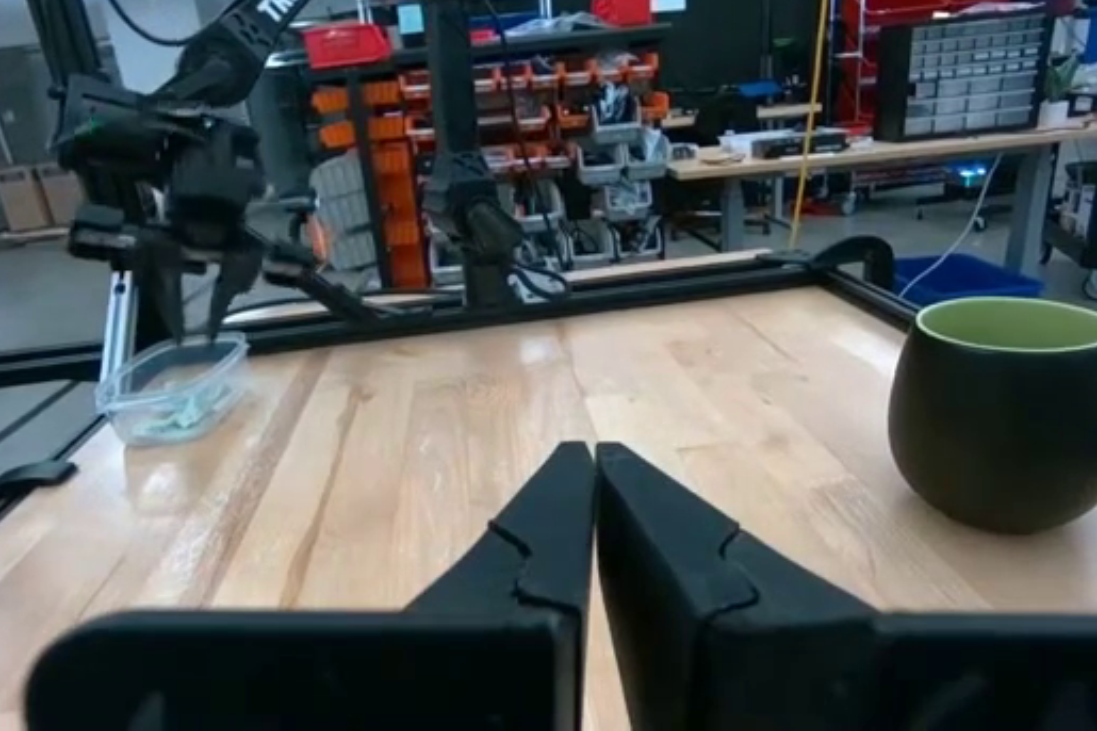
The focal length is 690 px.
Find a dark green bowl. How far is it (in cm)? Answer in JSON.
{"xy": [1008, 412], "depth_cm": 32.1}
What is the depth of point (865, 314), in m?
0.677
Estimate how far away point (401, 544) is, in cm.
39.9
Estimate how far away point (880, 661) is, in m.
0.034
